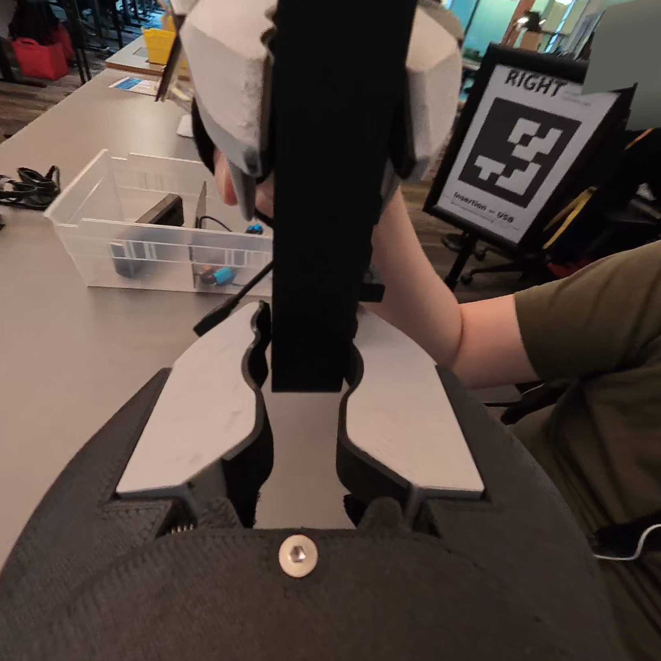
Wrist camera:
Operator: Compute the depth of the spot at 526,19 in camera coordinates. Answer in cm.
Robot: Maybe 403.6 cm.
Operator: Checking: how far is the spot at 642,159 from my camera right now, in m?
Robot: The depth is 1.423 m.
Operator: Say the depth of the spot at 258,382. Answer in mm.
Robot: Maybe 104 mm.
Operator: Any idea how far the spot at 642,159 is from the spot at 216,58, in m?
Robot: I get 1.968 m.
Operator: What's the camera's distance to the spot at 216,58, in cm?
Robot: Close to 7.0 cm.
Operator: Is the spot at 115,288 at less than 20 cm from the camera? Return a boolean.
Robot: false
